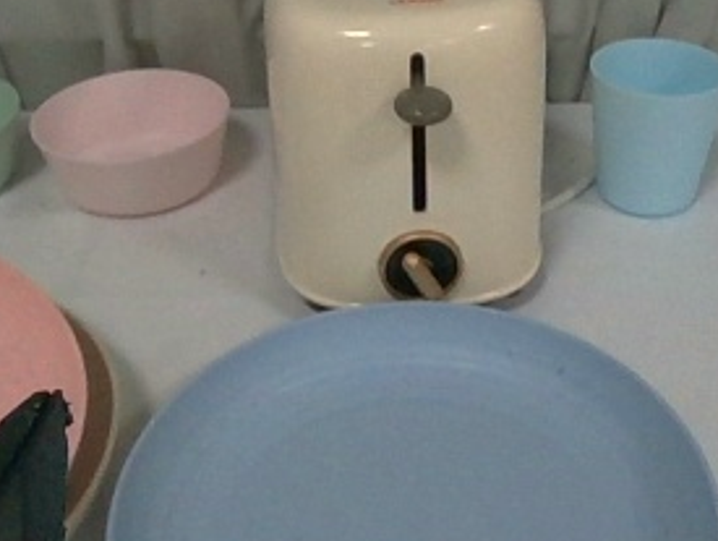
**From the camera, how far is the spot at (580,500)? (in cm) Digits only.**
42.6

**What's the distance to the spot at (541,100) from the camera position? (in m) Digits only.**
0.479

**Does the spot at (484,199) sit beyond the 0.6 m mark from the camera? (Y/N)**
N

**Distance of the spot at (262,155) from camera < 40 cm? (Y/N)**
N

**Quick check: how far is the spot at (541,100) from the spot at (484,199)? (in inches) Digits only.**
2.1

